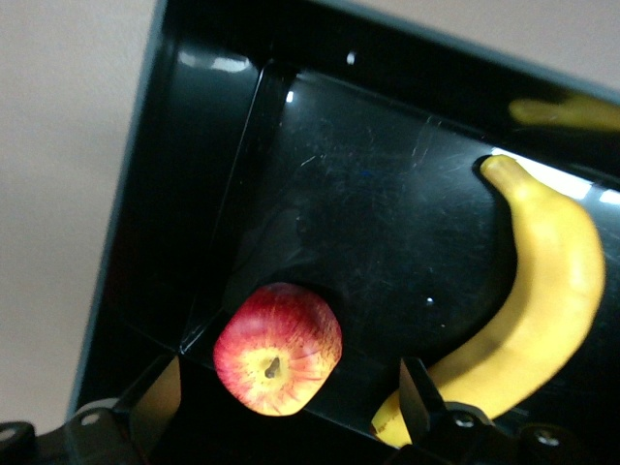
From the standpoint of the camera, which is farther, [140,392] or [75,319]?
[75,319]

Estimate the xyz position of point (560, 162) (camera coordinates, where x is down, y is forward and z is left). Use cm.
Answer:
(-4.2, 21.2, -14.1)

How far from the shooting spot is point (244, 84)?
215 millimetres

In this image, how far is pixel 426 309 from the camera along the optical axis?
0.797 feet

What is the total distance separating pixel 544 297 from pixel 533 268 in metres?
0.016

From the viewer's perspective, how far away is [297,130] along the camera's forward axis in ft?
0.767

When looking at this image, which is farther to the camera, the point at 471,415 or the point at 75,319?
the point at 75,319

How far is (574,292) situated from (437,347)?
0.294ft

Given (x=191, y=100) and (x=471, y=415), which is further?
(x=191, y=100)

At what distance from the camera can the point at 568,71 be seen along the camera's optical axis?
0.205 meters

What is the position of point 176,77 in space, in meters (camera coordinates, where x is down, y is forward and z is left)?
(-0.066, 0.156, 0.057)

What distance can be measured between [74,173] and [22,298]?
0.389ft

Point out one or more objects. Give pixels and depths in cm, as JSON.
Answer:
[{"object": "banana", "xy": [542, 292], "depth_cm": 19.5}, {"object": "box", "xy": [368, 194], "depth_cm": 23.4}]

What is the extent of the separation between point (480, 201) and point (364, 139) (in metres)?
0.079

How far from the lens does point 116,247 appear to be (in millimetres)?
161

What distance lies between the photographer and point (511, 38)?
0.207 meters

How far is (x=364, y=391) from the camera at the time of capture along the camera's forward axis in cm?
26.1

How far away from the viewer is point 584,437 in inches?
9.53
